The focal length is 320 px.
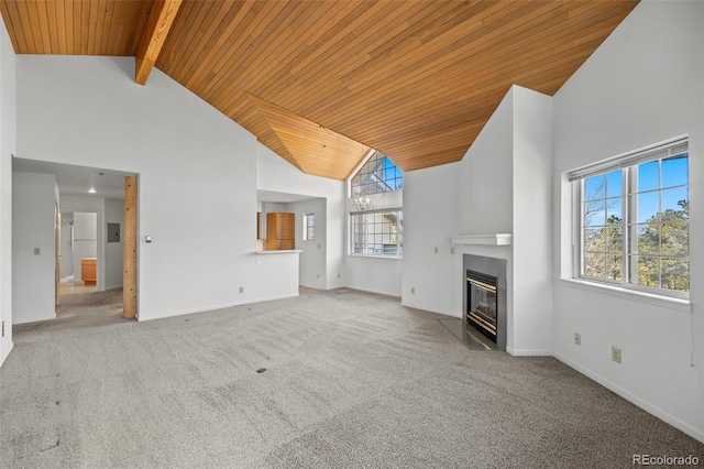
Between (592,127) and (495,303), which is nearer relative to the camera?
(592,127)

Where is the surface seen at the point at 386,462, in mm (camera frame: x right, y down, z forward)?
(202, 1328, 1844)

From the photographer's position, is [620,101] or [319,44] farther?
[319,44]

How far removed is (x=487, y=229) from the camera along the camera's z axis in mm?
4160

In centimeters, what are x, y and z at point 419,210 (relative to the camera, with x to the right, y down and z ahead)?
(127, -44, 596)

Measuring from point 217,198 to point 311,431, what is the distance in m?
4.79

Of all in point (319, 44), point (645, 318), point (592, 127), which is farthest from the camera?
point (319, 44)

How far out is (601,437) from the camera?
2094mm

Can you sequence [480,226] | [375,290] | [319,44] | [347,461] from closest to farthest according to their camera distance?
[347,461] → [319,44] → [480,226] → [375,290]

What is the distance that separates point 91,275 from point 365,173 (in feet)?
26.6

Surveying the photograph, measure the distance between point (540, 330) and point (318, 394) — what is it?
2556 millimetres

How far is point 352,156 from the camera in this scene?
763cm

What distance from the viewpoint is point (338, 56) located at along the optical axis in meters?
3.75

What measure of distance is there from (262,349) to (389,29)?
3.75 metres

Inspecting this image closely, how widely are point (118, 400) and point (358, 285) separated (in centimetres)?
588

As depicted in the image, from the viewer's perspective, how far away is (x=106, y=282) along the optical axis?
7.93 metres

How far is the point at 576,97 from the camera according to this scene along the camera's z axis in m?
3.18

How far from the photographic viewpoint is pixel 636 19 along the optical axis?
254 cm

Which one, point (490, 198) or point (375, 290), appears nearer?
point (490, 198)

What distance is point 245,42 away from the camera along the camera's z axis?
4.09 metres

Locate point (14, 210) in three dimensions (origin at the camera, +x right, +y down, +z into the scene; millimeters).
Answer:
(-5291, -371, 4973)

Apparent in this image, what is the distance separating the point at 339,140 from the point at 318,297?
347cm

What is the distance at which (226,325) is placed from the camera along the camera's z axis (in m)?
4.77
